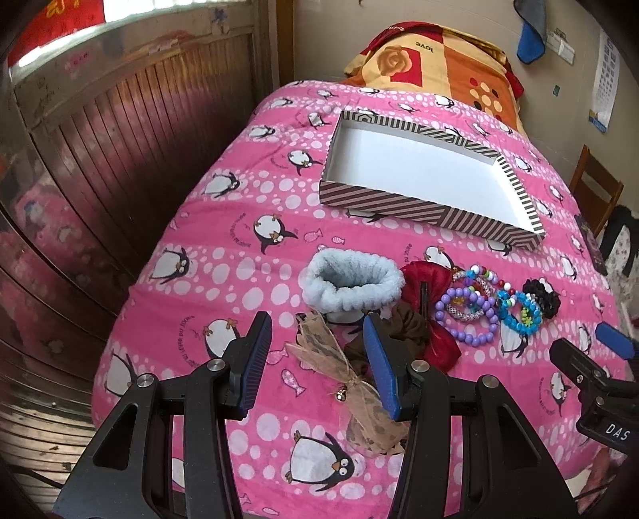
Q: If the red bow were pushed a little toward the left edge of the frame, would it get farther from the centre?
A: no
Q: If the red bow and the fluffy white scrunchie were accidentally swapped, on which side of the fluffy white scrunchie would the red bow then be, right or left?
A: left
